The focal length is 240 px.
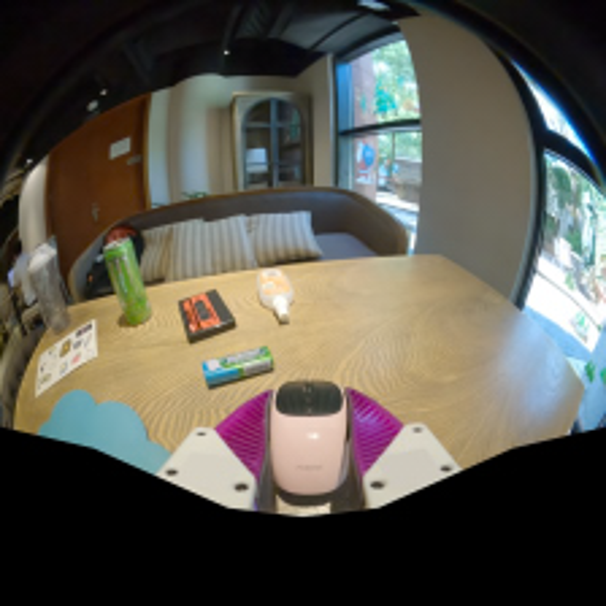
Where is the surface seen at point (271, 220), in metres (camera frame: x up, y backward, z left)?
(0.443, -1.221, 0.171)

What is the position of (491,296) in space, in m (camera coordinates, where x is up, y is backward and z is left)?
(0.015, -0.427, -0.444)

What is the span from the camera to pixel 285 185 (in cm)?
238.4

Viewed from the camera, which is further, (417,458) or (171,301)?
(171,301)

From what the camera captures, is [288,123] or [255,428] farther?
[288,123]

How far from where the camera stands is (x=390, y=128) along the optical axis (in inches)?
49.07

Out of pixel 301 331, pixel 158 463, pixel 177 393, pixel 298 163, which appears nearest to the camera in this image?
pixel 158 463

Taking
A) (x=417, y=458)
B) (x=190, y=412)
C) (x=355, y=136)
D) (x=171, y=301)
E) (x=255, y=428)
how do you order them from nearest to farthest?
(x=417, y=458)
(x=255, y=428)
(x=190, y=412)
(x=171, y=301)
(x=355, y=136)

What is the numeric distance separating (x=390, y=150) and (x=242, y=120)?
150.1 centimetres

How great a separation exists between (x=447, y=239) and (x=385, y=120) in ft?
3.735

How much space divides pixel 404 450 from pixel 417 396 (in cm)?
18.2

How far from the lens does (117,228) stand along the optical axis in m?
1.121

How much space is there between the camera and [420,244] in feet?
3.860

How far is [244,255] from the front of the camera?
3.449ft

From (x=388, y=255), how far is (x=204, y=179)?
2.187m

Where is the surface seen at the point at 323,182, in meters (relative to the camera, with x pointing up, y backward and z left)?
(1.223, -2.198, -0.202)

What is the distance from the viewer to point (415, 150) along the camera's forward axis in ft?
3.880

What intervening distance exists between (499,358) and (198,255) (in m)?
1.143

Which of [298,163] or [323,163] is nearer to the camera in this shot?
[323,163]

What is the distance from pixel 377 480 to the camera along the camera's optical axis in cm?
6.3

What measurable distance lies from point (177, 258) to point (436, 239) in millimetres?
1297

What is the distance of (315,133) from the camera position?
2.040 metres

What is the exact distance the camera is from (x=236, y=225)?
116.8 centimetres
